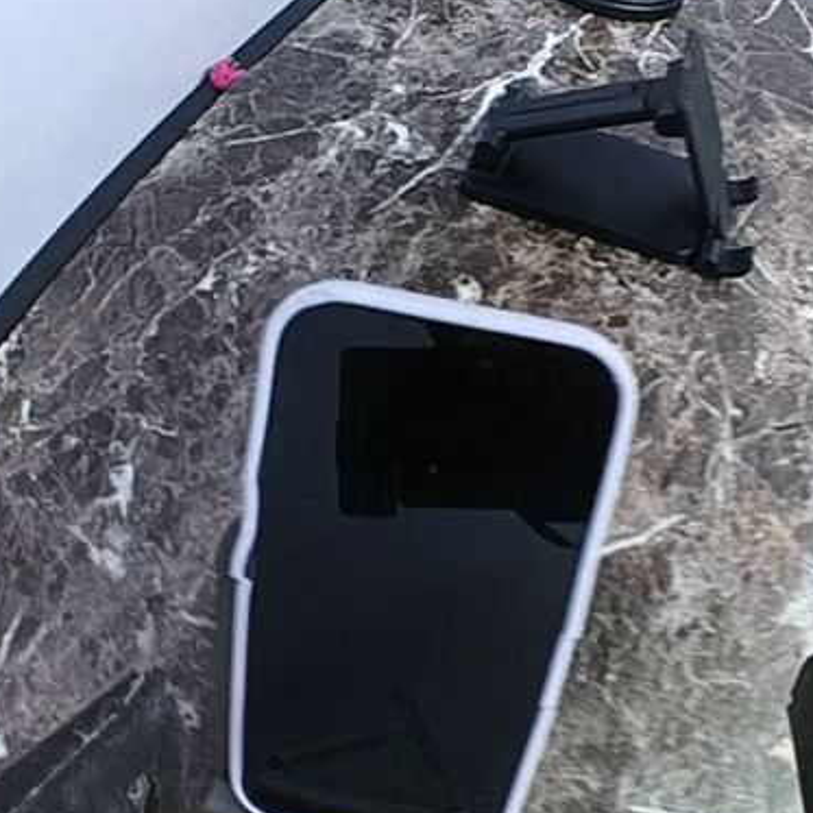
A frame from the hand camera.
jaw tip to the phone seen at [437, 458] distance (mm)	63
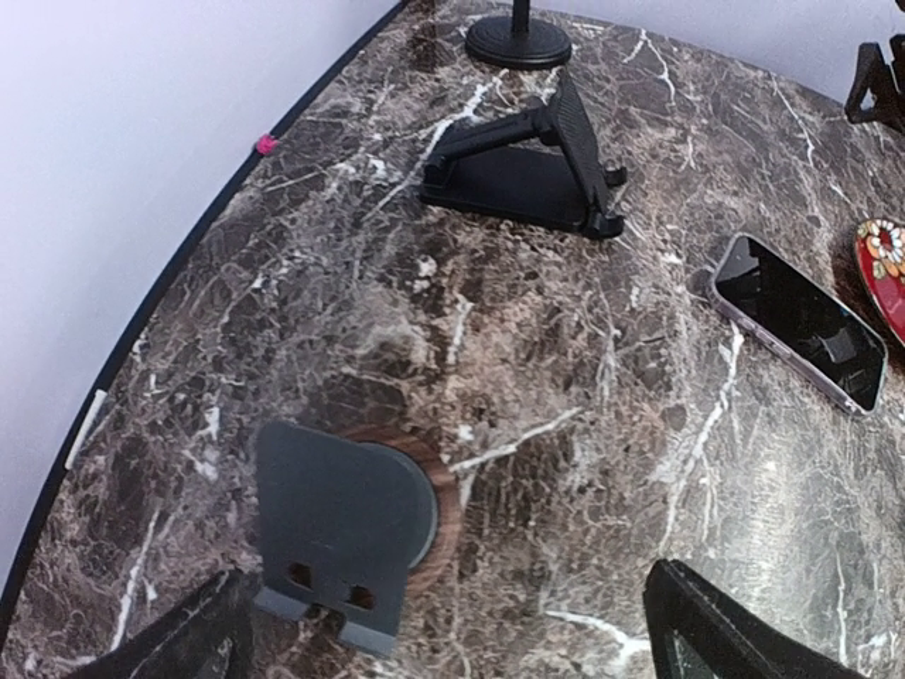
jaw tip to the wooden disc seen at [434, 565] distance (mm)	133
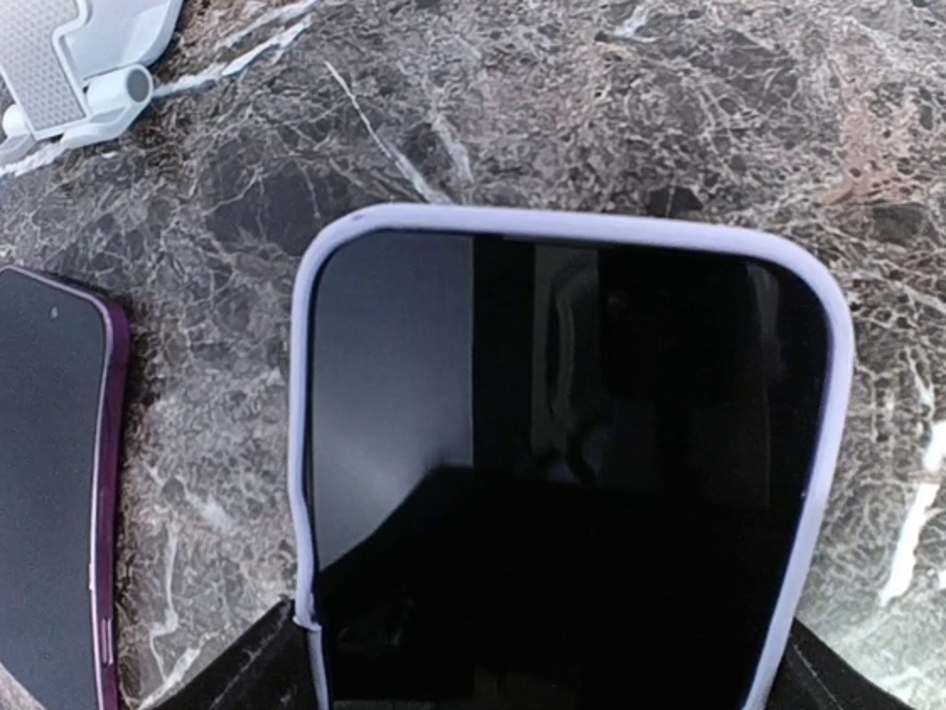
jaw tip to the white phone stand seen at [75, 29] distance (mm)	170
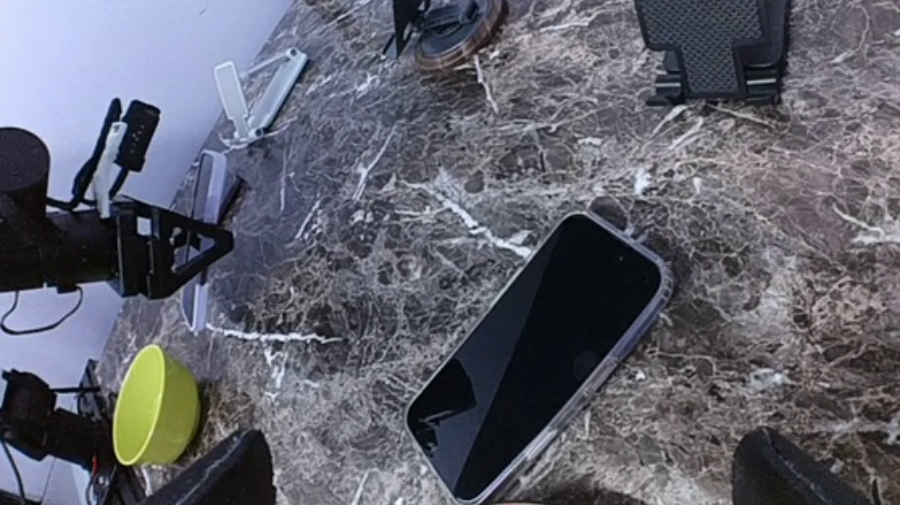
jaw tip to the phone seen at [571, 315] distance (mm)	160
